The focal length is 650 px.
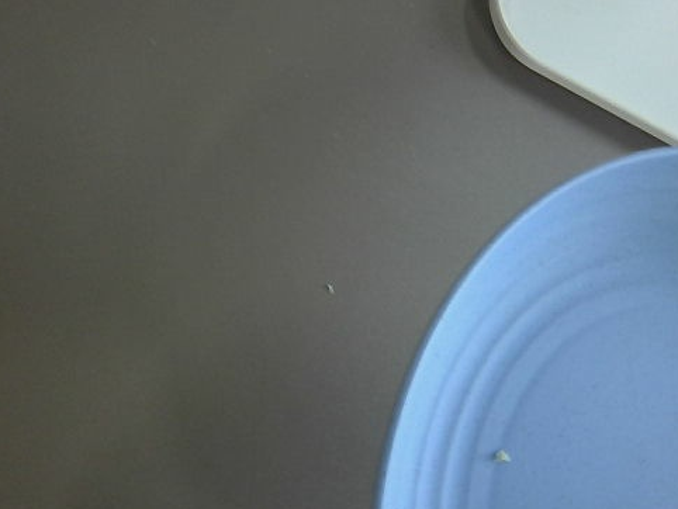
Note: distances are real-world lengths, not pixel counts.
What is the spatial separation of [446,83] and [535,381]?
0.168 meters

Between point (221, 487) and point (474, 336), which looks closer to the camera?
point (474, 336)

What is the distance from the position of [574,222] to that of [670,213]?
0.106ft

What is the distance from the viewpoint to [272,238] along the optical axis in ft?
0.871

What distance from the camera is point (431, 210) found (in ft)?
0.967

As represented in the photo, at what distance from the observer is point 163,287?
247 millimetres

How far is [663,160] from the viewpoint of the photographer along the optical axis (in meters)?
0.183

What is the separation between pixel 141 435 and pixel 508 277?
5.61 inches

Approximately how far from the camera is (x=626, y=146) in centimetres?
34.4

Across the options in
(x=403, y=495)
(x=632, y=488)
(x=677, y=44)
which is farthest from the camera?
(x=677, y=44)

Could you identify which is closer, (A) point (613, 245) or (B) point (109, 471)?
(A) point (613, 245)

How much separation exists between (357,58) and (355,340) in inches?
4.98

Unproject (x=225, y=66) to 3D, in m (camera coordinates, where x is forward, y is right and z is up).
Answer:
(0.270, -0.047, 0.079)

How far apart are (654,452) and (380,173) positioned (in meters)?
0.152

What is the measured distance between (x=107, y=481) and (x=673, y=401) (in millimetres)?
186

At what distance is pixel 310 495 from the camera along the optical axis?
10.05 inches

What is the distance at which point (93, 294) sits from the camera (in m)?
0.237

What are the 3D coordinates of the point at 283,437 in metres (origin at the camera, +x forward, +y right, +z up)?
(0.255, -0.021, -0.071)

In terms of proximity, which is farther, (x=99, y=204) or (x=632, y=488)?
(x=99, y=204)

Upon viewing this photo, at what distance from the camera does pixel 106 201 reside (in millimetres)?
244

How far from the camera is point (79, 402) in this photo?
9.07 inches

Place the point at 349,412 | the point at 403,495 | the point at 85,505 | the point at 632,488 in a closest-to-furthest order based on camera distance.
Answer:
the point at 403,495
the point at 632,488
the point at 85,505
the point at 349,412

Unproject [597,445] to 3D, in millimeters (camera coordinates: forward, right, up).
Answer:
(190, 74, -54)
